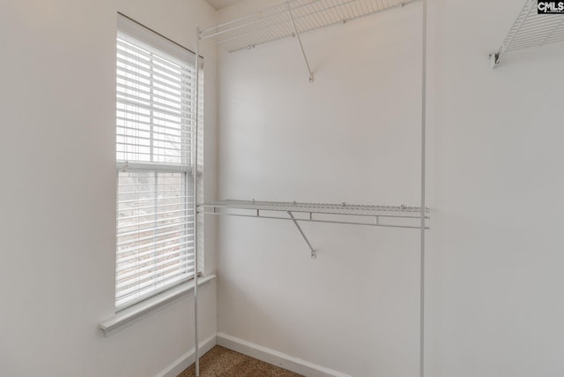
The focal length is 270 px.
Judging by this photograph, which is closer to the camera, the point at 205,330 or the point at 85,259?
the point at 85,259

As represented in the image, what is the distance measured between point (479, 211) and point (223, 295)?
1.73 metres

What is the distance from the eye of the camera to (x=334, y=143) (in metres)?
1.64

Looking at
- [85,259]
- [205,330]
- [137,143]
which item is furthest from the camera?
[205,330]

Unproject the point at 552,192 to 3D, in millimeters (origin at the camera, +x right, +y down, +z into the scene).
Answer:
(1188, 19, 1195)

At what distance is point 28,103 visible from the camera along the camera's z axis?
109 centimetres

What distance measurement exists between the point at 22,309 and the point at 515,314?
7.00 feet

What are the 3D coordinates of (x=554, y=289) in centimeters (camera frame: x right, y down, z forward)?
(120, 44, 120)

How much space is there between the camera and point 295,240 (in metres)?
1.78

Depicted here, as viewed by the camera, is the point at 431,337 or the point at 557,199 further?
the point at 431,337

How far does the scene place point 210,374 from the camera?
1.76 m

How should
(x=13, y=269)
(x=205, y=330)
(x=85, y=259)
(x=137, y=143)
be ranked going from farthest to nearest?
(x=205, y=330), (x=137, y=143), (x=85, y=259), (x=13, y=269)

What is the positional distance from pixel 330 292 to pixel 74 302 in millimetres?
1326

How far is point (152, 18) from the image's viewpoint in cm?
156

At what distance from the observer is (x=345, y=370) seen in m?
1.65

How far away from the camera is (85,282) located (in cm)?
129

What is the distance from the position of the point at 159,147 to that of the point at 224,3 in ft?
3.78

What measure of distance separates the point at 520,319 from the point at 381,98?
126 cm

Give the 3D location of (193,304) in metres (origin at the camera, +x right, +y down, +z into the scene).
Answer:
(-0.61, 0.80, 1.88)

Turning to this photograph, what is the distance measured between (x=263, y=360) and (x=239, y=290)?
1.64ft

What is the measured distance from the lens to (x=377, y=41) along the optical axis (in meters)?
1.51

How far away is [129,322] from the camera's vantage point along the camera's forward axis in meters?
1.46

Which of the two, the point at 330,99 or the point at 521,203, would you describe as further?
the point at 330,99
